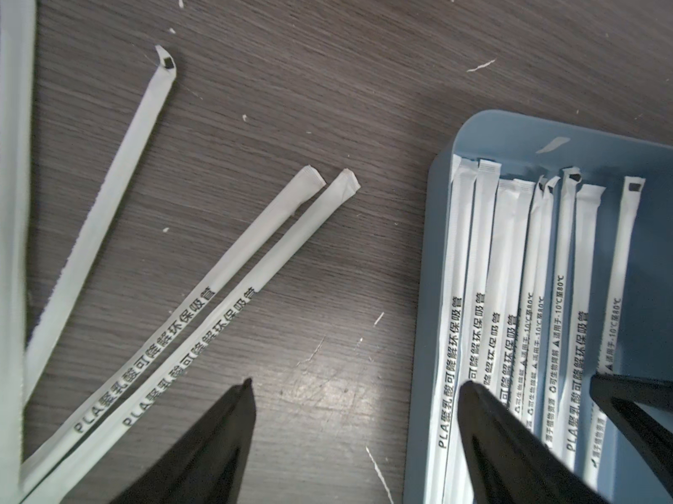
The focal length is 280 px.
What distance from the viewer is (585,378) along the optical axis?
0.197 m

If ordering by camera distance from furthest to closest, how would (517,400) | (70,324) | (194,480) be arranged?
(517,400) > (70,324) > (194,480)

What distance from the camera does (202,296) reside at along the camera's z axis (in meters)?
0.160

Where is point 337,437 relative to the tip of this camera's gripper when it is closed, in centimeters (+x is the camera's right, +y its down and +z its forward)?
(-0.3, 5.8, 8.0)

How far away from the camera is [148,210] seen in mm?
156

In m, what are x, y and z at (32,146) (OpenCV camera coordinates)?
(-0.152, -0.050, 0.147)

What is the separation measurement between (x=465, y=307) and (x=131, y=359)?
7.73 inches

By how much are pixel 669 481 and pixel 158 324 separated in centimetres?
27.2

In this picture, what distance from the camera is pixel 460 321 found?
0.182 metres

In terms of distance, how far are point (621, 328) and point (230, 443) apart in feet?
0.877

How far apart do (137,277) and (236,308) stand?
0.053 metres

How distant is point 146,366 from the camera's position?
158 millimetres

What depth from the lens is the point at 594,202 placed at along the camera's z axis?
0.644 ft

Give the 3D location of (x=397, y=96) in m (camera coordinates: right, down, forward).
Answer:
(0.040, -0.094, 0.178)

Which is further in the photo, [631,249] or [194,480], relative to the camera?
[631,249]

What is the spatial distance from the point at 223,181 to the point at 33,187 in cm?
8.9

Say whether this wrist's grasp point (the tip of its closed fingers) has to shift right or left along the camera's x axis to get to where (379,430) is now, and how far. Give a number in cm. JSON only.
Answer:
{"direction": "right", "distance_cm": 2.3}

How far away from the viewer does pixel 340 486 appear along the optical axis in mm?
177

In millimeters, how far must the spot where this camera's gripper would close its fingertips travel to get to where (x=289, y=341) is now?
80

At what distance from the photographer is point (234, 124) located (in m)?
0.162

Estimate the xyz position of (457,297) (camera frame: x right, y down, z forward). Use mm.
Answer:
(78, 27, 178)

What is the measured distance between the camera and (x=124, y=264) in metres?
0.155

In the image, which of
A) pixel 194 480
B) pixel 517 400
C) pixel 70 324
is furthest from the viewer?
pixel 517 400

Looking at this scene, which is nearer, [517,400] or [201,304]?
[201,304]

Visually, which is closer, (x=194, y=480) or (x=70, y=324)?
(x=194, y=480)

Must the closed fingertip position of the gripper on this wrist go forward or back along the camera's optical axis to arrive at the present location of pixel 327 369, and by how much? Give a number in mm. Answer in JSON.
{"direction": "forward", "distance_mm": 78}

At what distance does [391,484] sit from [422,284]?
0.123 metres
